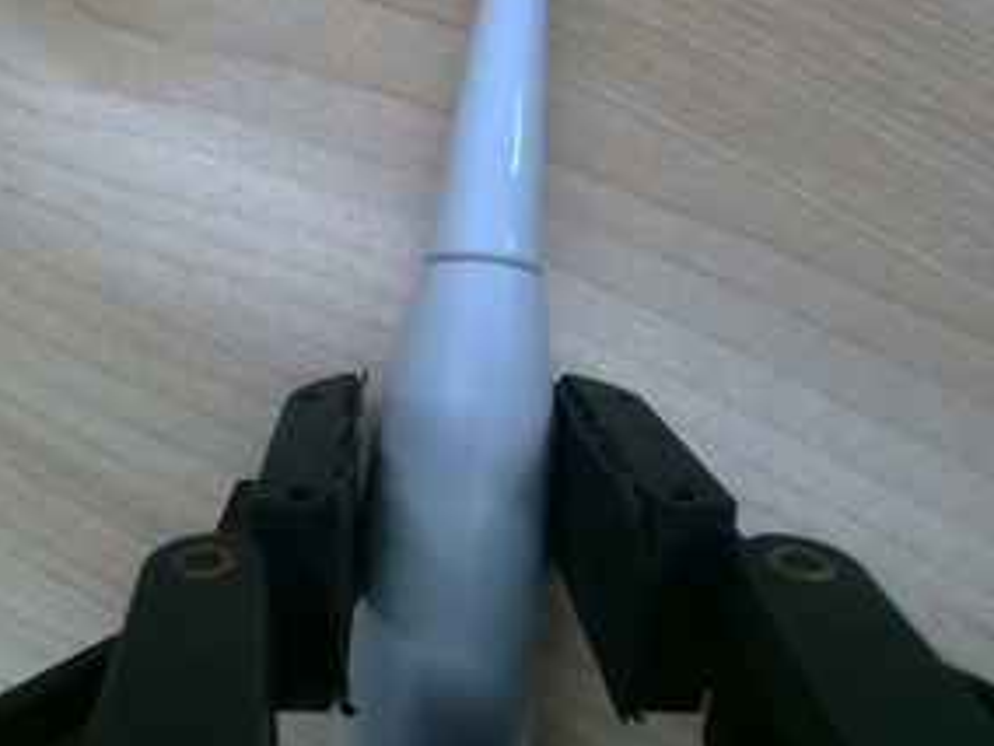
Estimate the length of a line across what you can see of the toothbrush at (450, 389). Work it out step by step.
Actual size: about 1.9 cm
Edge pixels: (389, 383), (550, 400)
Apparent size = sqrt((550 - 389)^2 + (400 - 383)^2) = 162 px
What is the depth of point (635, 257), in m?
0.112
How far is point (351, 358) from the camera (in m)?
0.114
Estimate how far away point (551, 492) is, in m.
0.090
